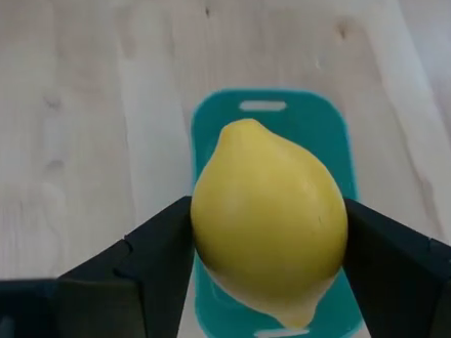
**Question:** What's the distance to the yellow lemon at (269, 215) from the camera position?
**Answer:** 0.076 metres

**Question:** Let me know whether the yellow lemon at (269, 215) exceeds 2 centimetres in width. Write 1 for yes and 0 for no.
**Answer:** 1

